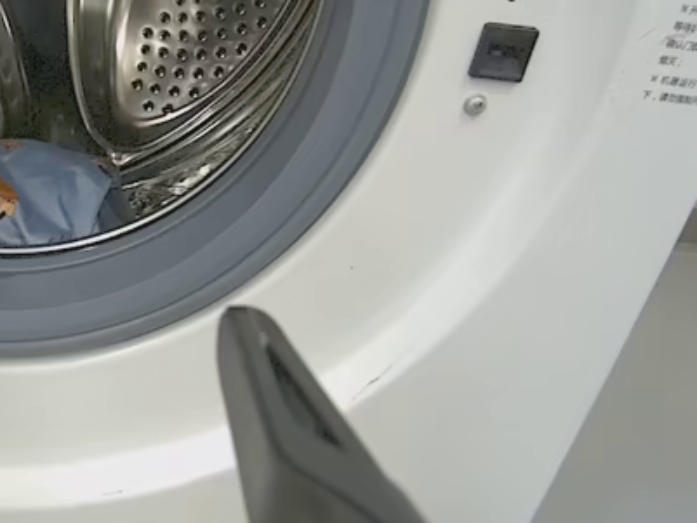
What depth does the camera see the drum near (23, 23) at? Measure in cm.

59.7

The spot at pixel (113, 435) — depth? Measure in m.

0.407

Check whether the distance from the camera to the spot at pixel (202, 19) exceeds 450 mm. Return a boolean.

true

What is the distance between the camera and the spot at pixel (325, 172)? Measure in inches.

14.2

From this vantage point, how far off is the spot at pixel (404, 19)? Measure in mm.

335

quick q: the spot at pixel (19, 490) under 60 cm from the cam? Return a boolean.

true

